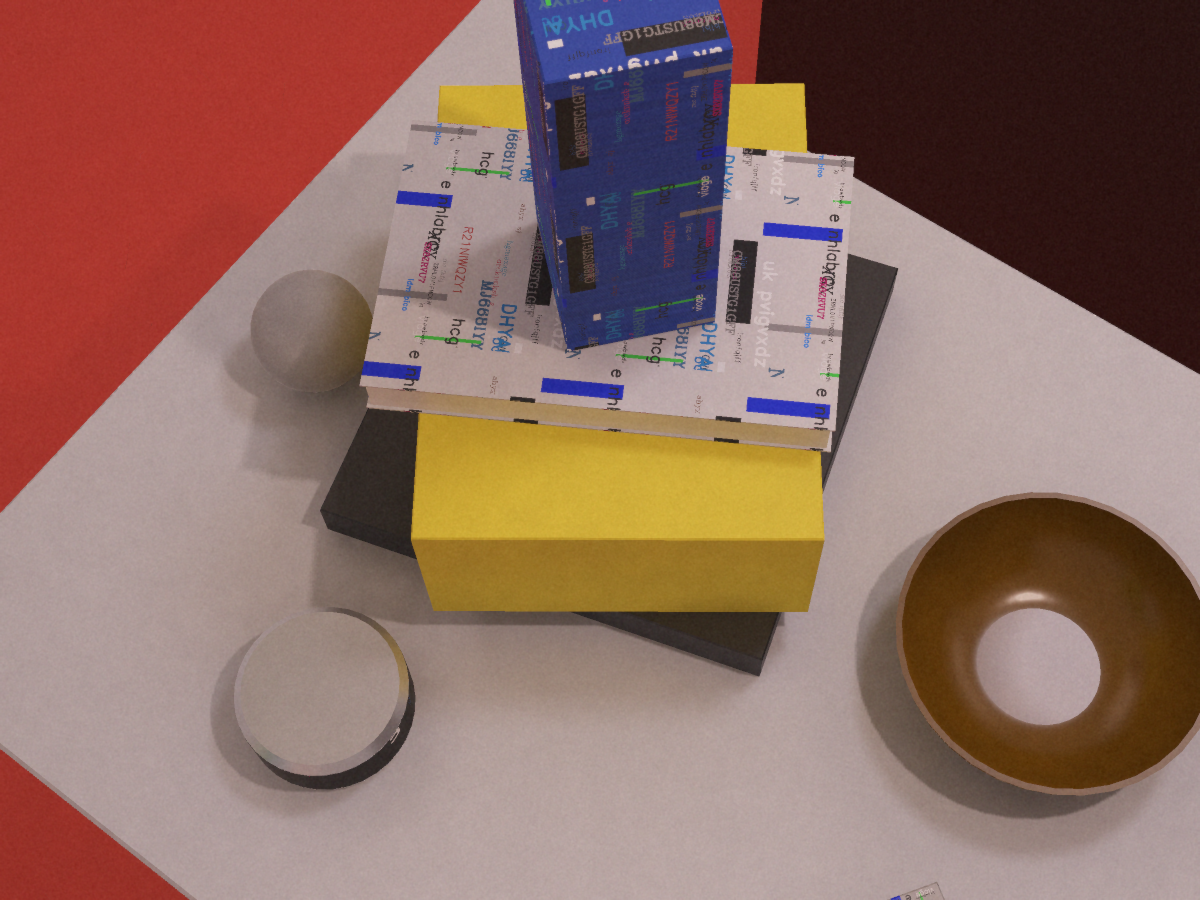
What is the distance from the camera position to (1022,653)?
0.883 m

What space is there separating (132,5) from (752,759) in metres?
1.537

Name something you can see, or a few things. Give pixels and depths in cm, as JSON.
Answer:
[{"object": "ball", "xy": [311, 330], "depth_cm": 90.7}, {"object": "box", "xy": [627, 159], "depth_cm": 67.7}]

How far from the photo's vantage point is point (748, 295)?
2.671 feet

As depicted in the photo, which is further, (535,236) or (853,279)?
(853,279)

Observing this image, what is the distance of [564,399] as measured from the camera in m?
0.794

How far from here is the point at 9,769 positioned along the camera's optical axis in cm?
170.2

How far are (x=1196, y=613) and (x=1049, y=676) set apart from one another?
77 mm

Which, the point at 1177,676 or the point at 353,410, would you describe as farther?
the point at 353,410

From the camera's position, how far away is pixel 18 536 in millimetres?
929

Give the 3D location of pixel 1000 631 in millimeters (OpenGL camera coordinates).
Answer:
(201, -91, -888)

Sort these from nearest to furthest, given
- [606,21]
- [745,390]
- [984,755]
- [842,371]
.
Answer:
[606,21], [745,390], [984,755], [842,371]

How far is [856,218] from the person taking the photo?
3.278ft

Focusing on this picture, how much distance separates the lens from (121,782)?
34.29 inches

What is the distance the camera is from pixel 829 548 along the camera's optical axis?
2.999 ft

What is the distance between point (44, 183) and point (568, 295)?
54.92 inches

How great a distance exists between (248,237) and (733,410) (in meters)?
1.265

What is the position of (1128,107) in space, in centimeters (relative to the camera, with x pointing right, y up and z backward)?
(40.1, 26.0, -134.2)
